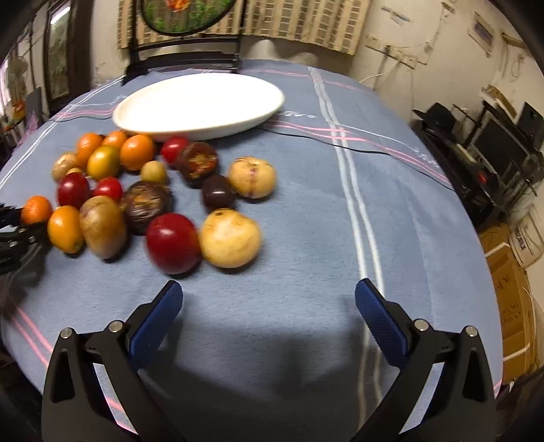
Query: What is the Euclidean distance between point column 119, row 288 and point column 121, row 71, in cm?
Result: The vector from point column 119, row 288 to point column 121, row 71 has a length of 165 centimetres.
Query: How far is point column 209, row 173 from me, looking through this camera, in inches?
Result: Point column 209, row 173 has a depth from the camera of 7 inches.
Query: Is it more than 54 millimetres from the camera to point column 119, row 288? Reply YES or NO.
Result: YES
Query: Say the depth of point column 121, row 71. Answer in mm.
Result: Point column 121, row 71 is at a depth of 892 millimetres.
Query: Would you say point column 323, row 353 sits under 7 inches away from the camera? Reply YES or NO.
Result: YES
